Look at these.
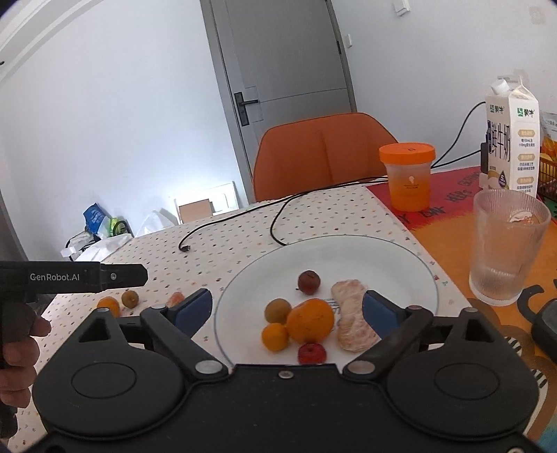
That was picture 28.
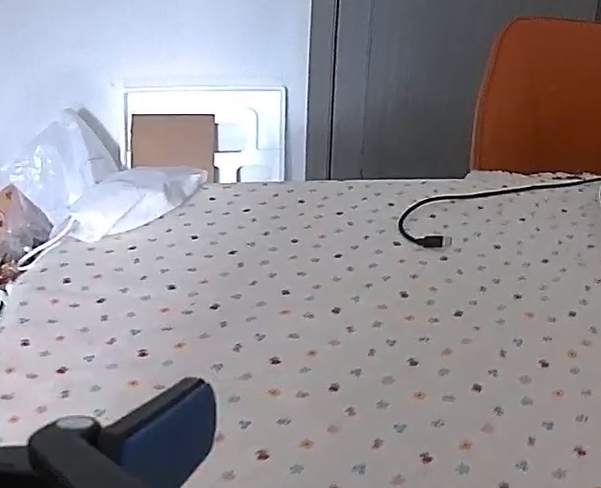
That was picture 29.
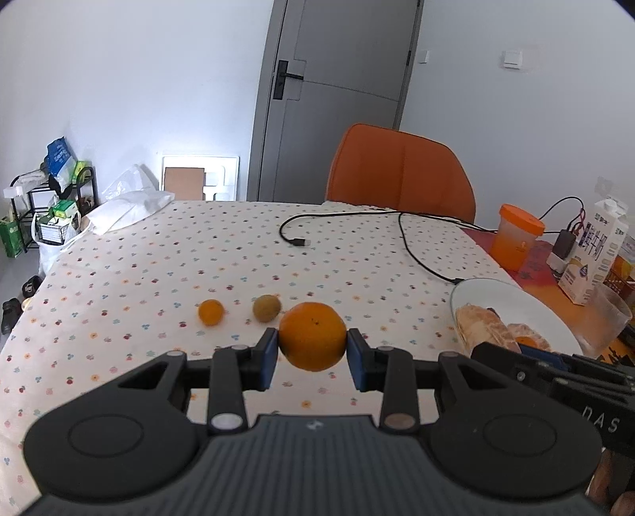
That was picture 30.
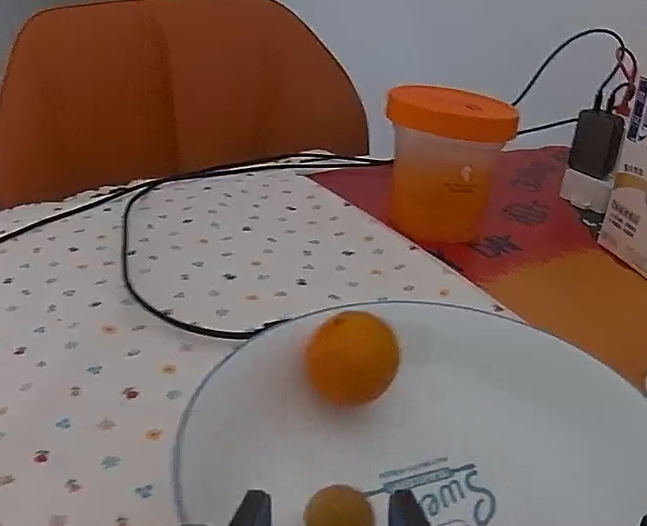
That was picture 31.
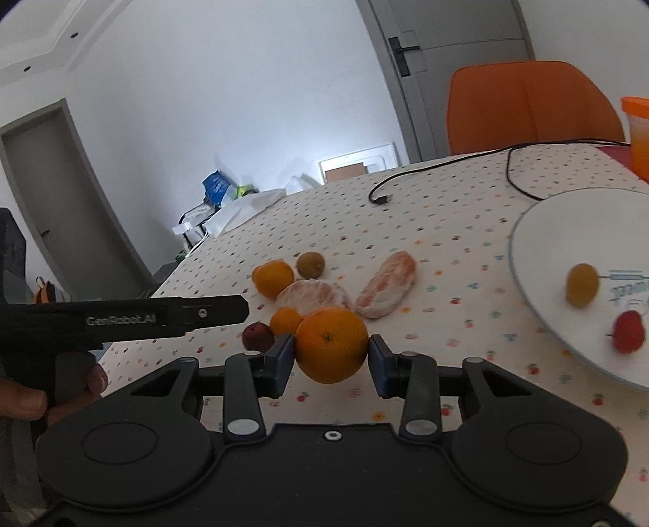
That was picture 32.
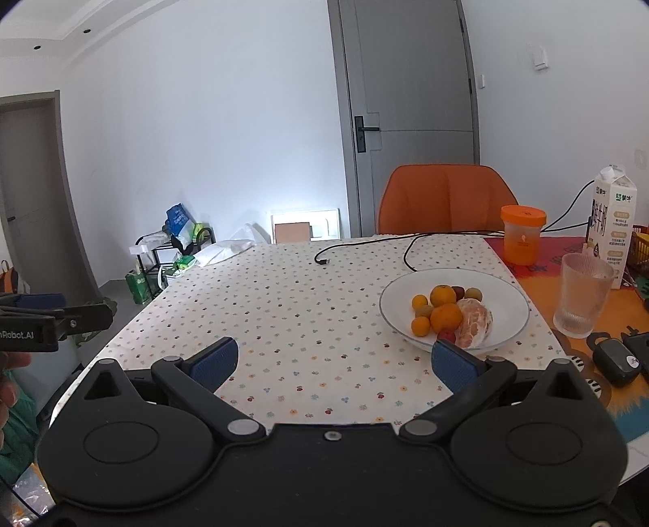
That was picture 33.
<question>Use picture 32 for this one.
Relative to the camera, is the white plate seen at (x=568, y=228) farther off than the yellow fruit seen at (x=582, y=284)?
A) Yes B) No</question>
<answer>A)</answer>
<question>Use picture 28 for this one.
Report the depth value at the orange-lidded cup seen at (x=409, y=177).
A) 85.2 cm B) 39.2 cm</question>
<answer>B)</answer>
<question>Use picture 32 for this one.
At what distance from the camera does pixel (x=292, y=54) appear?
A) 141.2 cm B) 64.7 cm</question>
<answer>A)</answer>
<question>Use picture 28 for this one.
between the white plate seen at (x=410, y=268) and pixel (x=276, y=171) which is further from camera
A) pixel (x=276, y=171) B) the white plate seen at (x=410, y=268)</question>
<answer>A)</answer>
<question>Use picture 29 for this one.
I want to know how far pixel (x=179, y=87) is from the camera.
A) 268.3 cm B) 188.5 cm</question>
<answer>B)</answer>
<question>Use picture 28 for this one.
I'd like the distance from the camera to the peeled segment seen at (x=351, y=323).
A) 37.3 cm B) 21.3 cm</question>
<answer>B)</answer>
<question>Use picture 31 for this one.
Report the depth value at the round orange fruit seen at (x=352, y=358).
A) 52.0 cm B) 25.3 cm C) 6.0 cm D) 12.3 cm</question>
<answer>B)</answer>
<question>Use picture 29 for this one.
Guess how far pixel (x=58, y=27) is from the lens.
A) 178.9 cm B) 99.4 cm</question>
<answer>A)</answer>
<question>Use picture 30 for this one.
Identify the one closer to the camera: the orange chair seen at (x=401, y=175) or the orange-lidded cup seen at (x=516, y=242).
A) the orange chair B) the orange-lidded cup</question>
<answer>B)</answer>
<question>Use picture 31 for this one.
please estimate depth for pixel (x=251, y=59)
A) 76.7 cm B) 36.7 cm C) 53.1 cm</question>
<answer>A)</answer>
